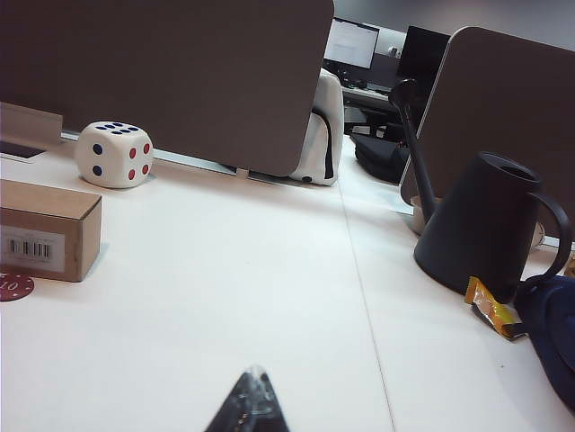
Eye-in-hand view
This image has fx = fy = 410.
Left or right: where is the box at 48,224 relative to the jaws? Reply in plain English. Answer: My answer: left.
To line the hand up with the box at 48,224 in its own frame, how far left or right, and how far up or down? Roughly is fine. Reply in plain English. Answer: The sideways and vertical offset from the gripper's axis to the box at 48,224 is 215 mm left and 119 mm down.
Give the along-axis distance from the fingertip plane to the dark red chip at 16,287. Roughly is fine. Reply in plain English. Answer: 210 mm ahead.
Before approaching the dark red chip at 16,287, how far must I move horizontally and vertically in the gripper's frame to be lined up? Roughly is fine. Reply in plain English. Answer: The gripper should go 242 mm left and 165 mm down.
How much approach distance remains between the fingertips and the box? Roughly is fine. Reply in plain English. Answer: 243 mm more.
